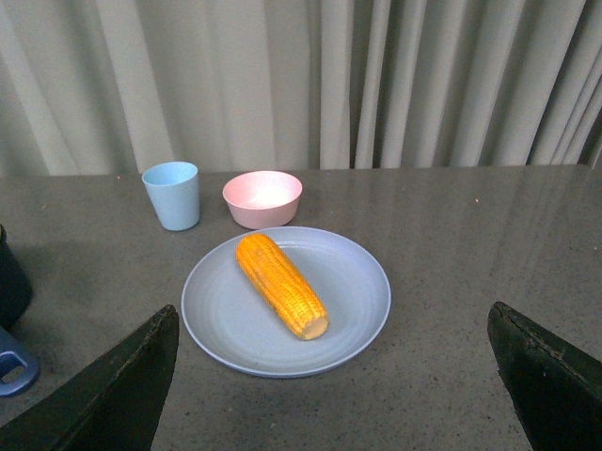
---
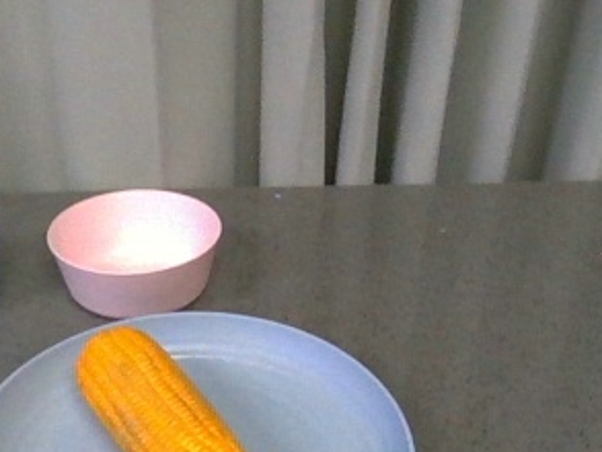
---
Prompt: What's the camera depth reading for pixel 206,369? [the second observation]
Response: around 47.8 centimetres

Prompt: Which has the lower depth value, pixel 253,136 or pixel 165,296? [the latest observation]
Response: pixel 165,296

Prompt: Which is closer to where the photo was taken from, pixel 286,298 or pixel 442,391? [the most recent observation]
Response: pixel 442,391

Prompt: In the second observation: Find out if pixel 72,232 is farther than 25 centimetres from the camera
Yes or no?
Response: yes

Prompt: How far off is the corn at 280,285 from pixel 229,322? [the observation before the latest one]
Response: around 7.0 centimetres

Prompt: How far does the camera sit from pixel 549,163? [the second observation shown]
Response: around 79.5 centimetres

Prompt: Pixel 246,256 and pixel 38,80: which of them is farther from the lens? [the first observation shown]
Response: pixel 38,80

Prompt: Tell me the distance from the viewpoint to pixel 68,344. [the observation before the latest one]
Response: around 38.0 centimetres

